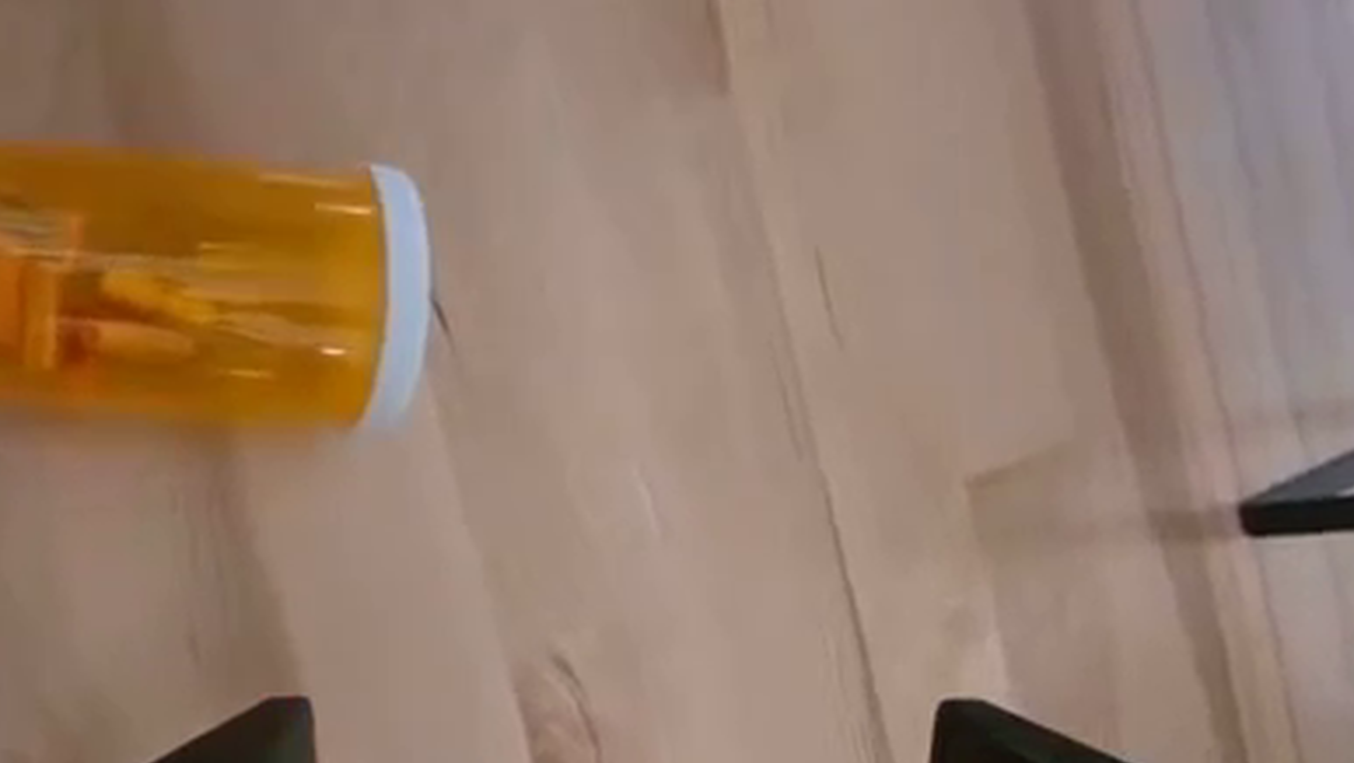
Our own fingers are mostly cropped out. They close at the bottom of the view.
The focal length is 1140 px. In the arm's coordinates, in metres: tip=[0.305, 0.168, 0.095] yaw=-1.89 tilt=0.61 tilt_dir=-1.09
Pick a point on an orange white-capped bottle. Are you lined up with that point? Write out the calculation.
Orange white-capped bottle: at (183, 292)
Going straight down, the gripper lands at: (326, 681)
Error right in the picture: about -0.031 m
Error up in the picture: about 0.062 m
Picture right, in the arm's axes = (cos(yaw), sin(yaw)) = (cos(-1.89), sin(-1.89)) = (-0.314, -0.949)
Picture up, in the arm's axes = (-sin(yaw), cos(yaw)) = (0.949, -0.314)
Move = error right * picture right + error up * picture up = -0.031 * (-0.314, -0.949) + 0.062 * (0.949, -0.314) = (0.069, 0.010) m
Goal = tip + move = (0.305, 0.168) + (0.069, 0.010) = (0.374, 0.178) m
Length of the move = sqrt(0.069^2 + 0.010^2) = 0.070 m
Lined up (within 0.02 m)? 0.070 >= 0.02, so no
